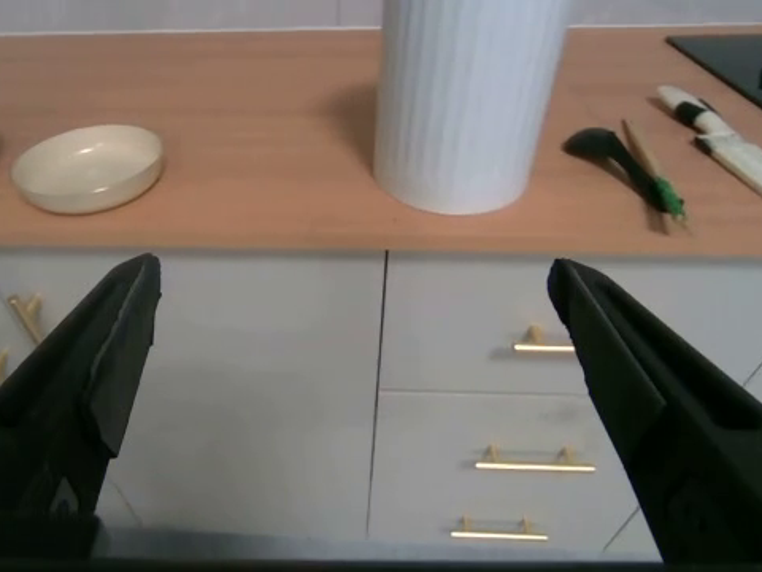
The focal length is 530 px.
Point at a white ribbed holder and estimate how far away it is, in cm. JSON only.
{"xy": [472, 50], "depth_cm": 37.3}
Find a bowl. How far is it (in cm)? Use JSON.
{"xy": [88, 169], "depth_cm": 51.8}
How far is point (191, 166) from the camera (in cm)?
52.4
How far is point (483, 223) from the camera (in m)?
0.46
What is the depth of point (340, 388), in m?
0.65
